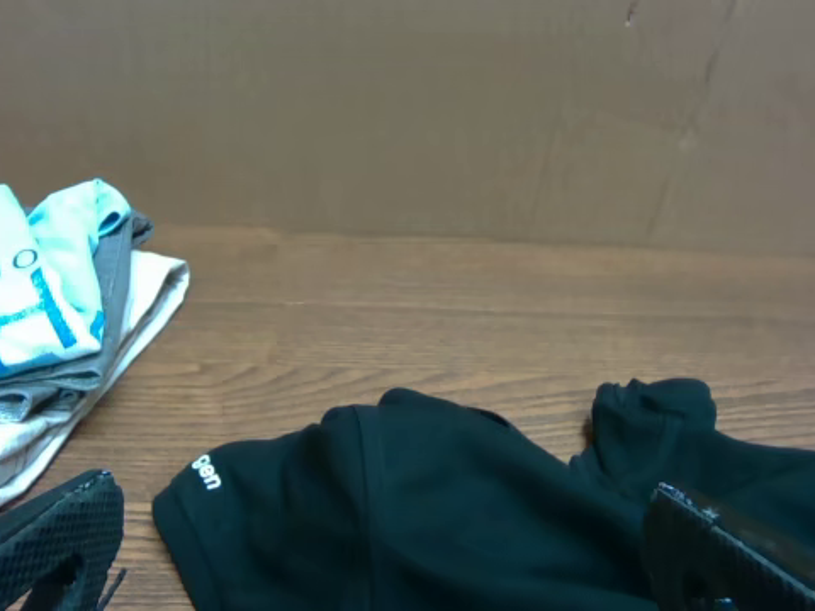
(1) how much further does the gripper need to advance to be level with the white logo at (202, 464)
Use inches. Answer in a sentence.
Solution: The remaining forward travel before the fingers are even with the white logo at (202, 464) is 5.7 in.
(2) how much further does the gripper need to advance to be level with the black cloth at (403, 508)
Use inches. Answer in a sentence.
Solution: The remaining forward travel before the fingers are even with the black cloth at (403, 508) is 3.4 in.
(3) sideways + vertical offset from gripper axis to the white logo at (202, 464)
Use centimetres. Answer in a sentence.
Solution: To line the gripper up with the white logo at (202, 464) in its own frame, it should move 9.3 cm left and 12.2 cm down.
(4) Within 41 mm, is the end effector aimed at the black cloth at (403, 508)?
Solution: No
